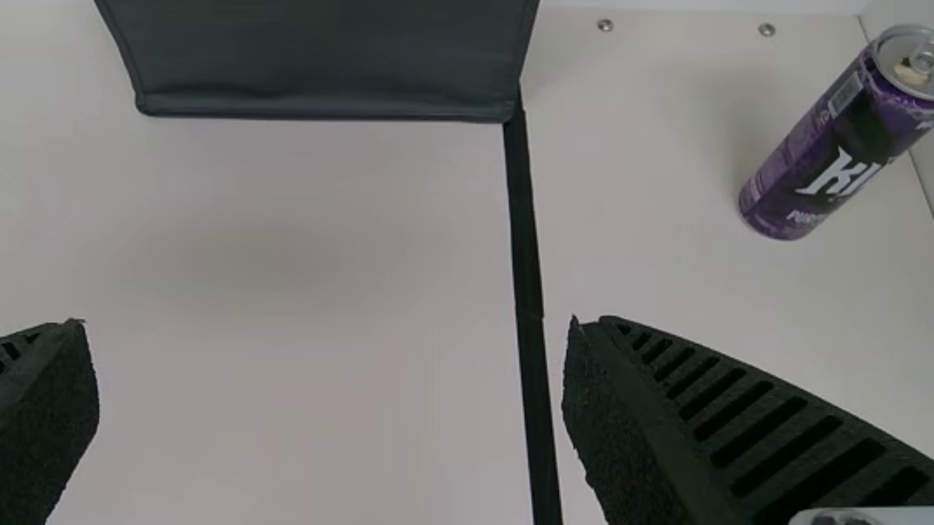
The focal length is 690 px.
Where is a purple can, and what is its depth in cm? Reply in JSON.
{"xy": [875, 110], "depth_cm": 37.8}
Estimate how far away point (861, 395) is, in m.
0.451
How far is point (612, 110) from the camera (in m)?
0.547
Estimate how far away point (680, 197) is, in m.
0.513
